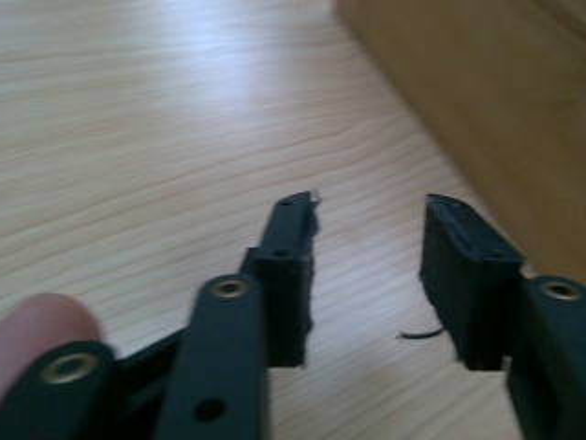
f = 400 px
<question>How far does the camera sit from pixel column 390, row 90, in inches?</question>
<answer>approximately 8.1 in</answer>
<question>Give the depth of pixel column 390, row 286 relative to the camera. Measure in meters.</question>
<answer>approximately 0.143 m</answer>
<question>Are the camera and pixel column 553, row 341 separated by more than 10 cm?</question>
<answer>no</answer>
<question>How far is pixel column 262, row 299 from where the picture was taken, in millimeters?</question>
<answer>approximately 74 mm</answer>
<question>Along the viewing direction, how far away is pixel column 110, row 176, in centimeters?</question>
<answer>approximately 16.4 cm</answer>
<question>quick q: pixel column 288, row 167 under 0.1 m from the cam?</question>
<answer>no</answer>
